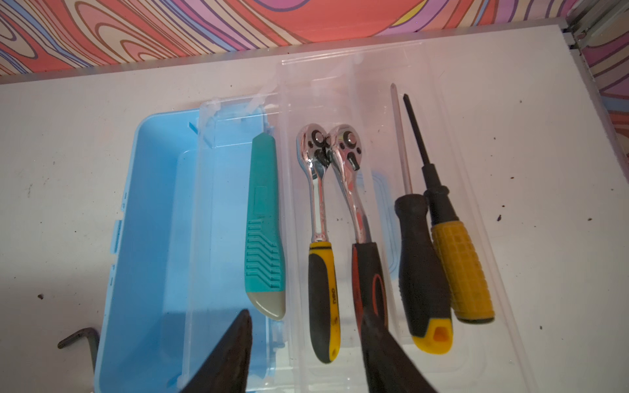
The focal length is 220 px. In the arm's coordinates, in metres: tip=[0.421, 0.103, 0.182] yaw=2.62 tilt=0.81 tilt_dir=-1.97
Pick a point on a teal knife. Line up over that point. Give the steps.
Teal knife: at (264, 224)
Where the gripper would land: (309, 308)
Gap right in the picture ≈ -0.041 m
Gap up in the picture ≈ 0.059 m
Picture right, in the arm's axes = (cos(yaw), sin(yaw)) = (cos(2.62), sin(2.62)) = (-0.867, 0.498)
Picture up, in the arm's axes = (-sin(yaw), cos(yaw)) = (-0.498, -0.867)
Move = gap right × picture right + gap up × picture up = -0.041 × (-0.867, 0.498) + 0.059 × (-0.498, -0.867) = (0.006, -0.072) m
New position = tip + move = (0.421, 0.103) + (0.006, -0.072) = (0.427, 0.031) m
Distance to move = √(0.006² + (-0.072)²) = 0.072 m
Lined up before the move (within 0.02 m)? 0.072 ≥ 0.02, so no
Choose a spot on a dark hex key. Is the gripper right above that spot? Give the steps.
Dark hex key: at (81, 334)
Where the gripper would land: (309, 308)
Gap right in the picture ≈ -0.290 m
Gap up in the picture ≈ -0.044 m
Picture right, in the arm's axes = (cos(yaw), sin(yaw)) = (cos(2.62), sin(2.62)) = (-0.867, 0.498)
Picture up, in the arm's axes = (-sin(yaw), cos(yaw)) = (-0.498, -0.867)
Move = gap right × picture right + gap up × picture up = -0.290 × (-0.867, 0.498) + (-0.044) × (-0.498, -0.867) = (0.273, -0.106) m
New position = tip + move = (0.421, 0.103) + (0.273, -0.106) = (0.694, -0.003) m
Distance to move = √(0.273² + (-0.106)²) = 0.293 m
Lined up (within 0.02 m)? 0.293 ≥ 0.02, so no
